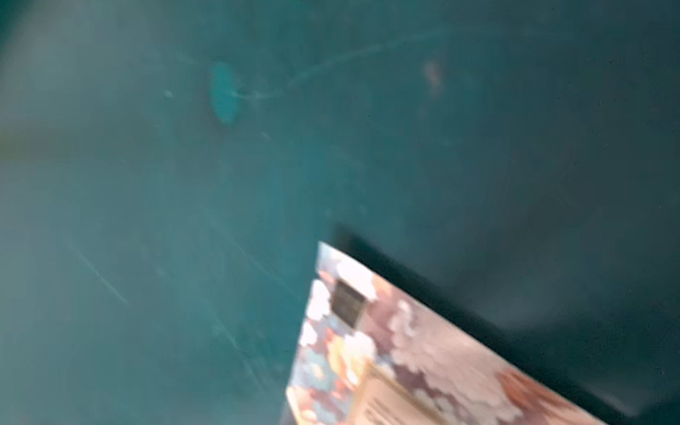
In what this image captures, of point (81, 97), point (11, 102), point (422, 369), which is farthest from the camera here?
point (11, 102)

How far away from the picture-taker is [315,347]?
128 mm

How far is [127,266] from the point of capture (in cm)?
19.0

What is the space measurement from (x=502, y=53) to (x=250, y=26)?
0.231ft

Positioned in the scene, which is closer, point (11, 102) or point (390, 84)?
point (390, 84)

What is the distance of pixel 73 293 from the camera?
0.725 ft

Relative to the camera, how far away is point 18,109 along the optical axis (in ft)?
0.758

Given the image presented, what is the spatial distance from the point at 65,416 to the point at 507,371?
0.231 m

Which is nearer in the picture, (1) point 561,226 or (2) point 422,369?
(1) point 561,226

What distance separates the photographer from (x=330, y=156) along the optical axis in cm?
12.1

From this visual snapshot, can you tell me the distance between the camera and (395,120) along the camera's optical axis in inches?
4.25

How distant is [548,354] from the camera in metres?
0.090

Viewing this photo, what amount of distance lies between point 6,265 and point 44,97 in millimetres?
97

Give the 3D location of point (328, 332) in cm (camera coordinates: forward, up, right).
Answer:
(12.4, -2.9, -0.2)

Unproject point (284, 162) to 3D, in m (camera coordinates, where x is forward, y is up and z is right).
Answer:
(0.132, 0.012, -0.013)

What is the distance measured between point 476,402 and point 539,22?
0.234 feet

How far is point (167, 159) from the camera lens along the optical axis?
0.165 m

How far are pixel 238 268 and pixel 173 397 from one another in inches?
2.55

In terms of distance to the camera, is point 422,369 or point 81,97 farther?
point 81,97

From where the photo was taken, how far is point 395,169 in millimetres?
109

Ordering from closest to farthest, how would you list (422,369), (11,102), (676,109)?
(676,109) → (422,369) → (11,102)

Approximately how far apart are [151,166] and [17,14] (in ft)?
0.325

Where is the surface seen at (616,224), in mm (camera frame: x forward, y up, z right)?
(80, -2, 49)
